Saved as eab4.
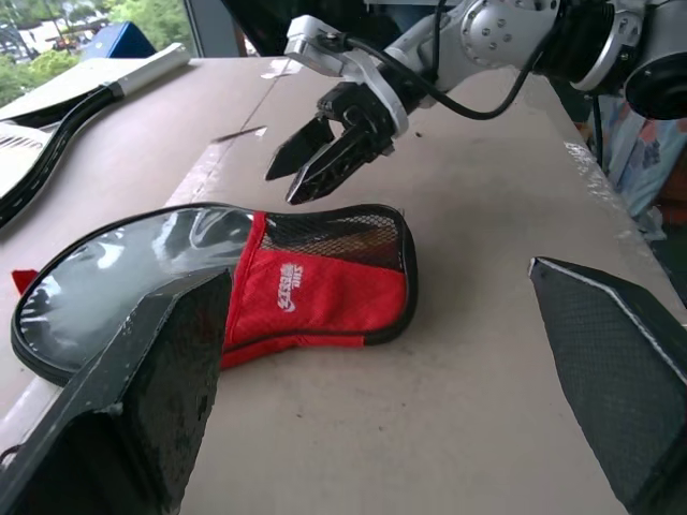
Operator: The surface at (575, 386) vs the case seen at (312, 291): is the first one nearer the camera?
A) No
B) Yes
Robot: B)
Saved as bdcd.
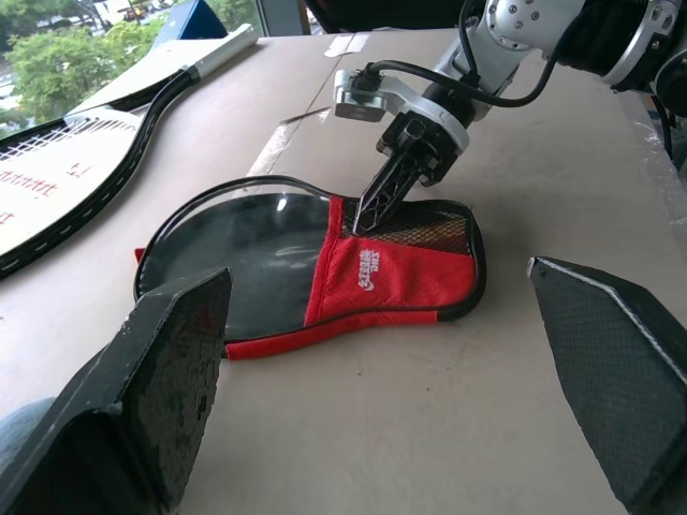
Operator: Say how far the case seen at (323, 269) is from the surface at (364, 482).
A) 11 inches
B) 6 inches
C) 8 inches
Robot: B)
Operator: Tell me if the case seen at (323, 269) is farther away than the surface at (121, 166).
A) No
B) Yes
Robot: A)
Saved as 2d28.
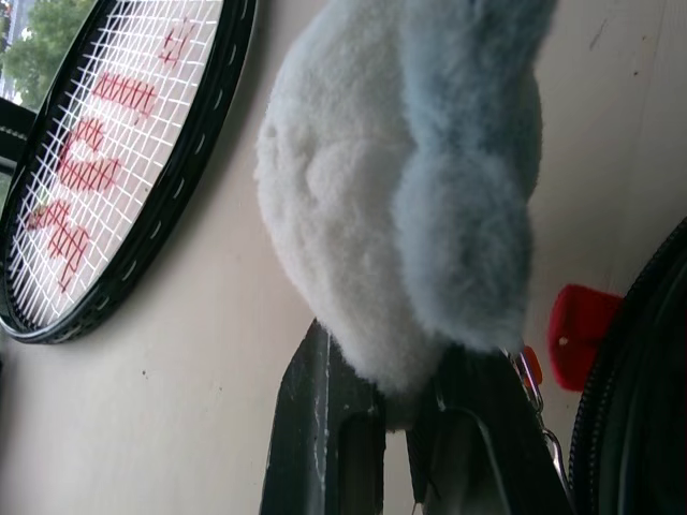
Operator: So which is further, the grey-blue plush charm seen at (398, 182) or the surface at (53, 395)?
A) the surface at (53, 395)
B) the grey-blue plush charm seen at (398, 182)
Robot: A)
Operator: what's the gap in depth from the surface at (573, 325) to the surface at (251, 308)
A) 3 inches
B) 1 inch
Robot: A)
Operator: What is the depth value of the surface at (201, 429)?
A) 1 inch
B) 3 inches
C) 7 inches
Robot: C)
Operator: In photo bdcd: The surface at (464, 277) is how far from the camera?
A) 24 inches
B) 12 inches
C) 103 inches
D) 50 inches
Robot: B)
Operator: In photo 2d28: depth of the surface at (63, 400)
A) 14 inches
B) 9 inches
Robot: B)
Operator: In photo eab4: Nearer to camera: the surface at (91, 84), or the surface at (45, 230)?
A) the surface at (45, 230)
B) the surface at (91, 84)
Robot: A)
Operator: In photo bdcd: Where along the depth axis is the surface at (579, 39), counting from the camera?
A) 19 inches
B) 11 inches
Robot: B)
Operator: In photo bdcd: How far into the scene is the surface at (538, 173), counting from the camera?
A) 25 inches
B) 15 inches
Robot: B)
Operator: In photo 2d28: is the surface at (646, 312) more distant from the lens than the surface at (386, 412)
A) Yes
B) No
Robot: A)
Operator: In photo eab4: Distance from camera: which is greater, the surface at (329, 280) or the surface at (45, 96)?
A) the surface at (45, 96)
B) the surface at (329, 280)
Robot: A)
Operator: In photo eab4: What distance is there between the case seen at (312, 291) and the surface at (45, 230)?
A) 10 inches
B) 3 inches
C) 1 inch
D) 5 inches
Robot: A)
